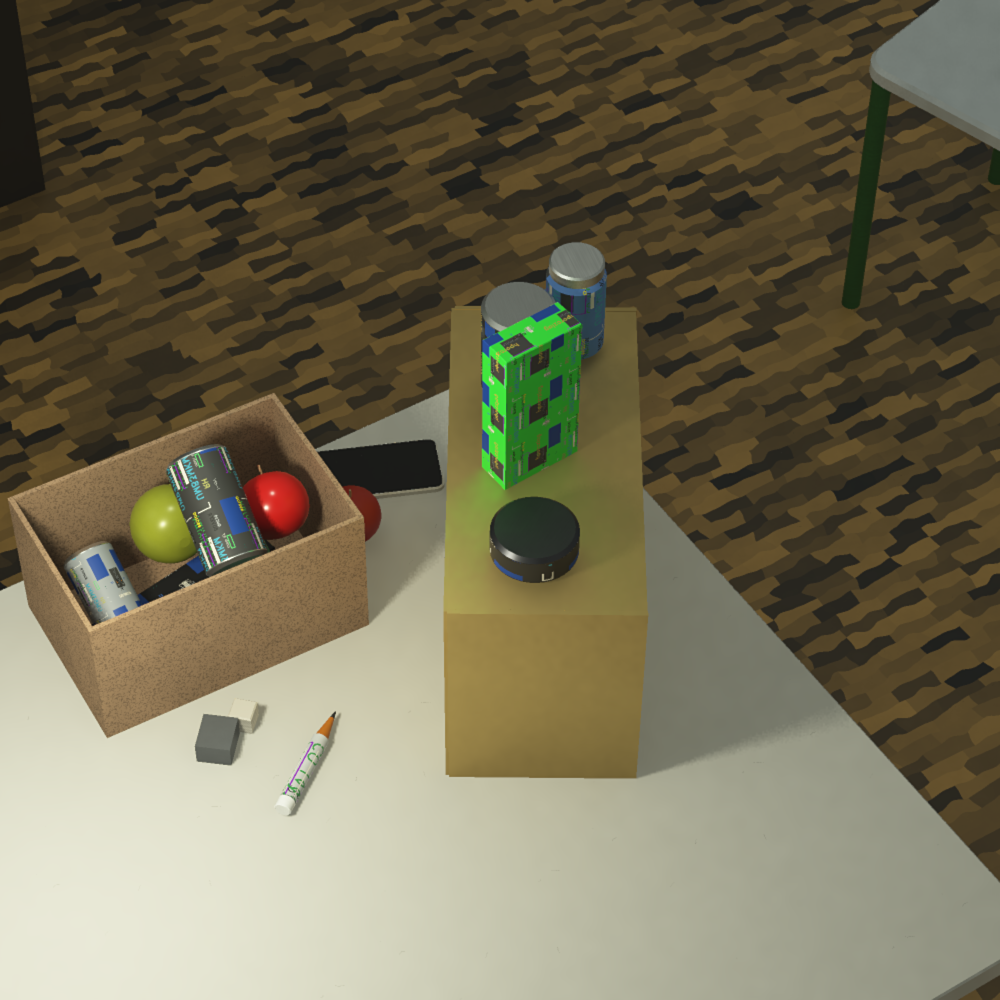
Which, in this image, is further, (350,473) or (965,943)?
(350,473)

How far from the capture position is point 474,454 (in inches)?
104.83

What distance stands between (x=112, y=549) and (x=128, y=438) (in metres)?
1.159

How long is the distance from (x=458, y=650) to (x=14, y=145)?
1.867 m

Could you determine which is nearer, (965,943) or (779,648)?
(965,943)

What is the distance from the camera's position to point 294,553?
2.703 meters

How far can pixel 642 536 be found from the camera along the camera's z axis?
259.3 centimetres

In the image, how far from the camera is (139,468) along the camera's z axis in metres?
2.800

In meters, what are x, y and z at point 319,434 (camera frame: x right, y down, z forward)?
(-0.260, -0.094, 3.908)

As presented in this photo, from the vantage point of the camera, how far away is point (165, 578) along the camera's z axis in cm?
283.3

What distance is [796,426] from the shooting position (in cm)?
392.5

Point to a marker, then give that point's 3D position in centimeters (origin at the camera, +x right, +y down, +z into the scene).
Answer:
(304, 768), at (-19.5, 26.7, 270.2)

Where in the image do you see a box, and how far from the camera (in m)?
(530,395), 2.557 m

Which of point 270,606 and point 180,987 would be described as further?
point 270,606

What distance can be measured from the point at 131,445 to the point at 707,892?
152.9 centimetres

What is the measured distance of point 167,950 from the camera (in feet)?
8.465

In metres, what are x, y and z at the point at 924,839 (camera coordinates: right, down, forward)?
(0.418, 0.334, 2.671)

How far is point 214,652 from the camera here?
9.002 ft

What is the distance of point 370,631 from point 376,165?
1.604 metres
